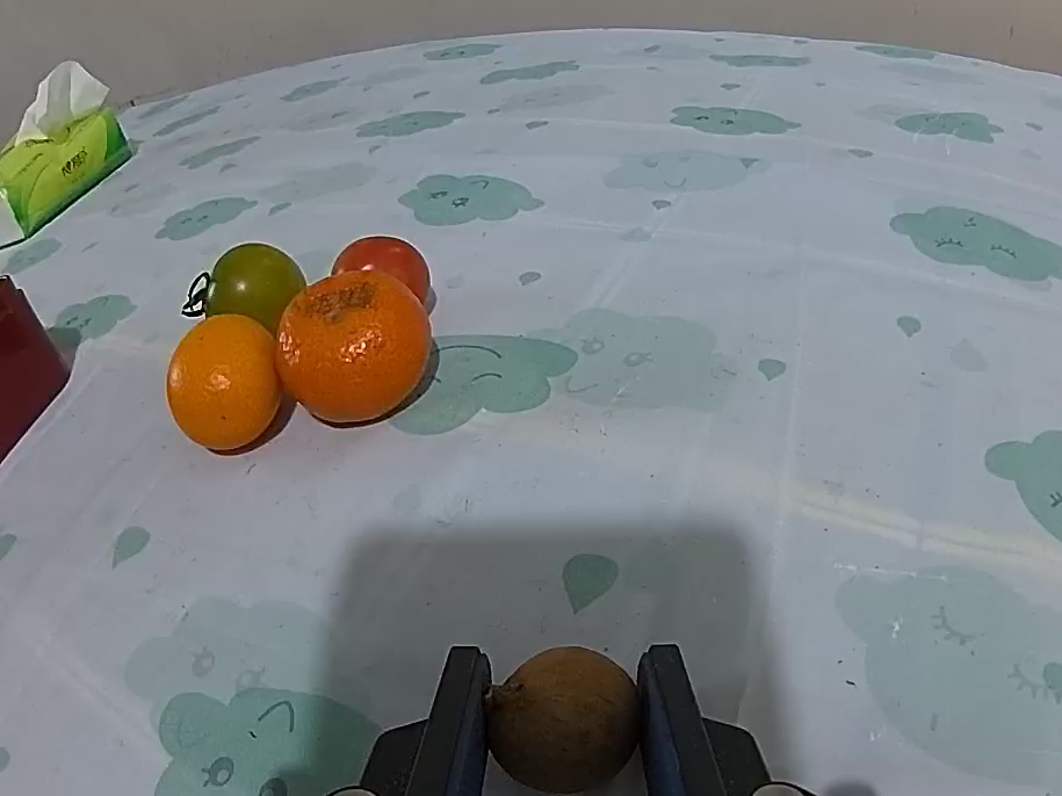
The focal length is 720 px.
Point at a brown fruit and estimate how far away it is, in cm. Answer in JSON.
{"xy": [564, 718], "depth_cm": 10.5}
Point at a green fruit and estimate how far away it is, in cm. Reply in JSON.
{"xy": [254, 279], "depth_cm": 20.9}
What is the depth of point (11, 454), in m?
0.214
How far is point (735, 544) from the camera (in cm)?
14.8
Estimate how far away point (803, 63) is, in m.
0.388
